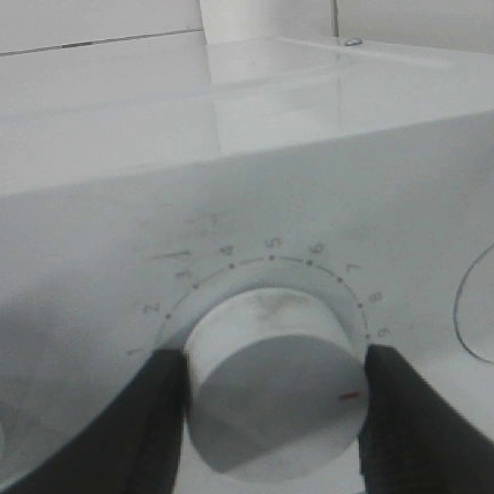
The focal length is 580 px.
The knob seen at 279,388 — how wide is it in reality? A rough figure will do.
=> 3 centimetres
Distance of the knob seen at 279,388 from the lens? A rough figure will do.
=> 11 centimetres
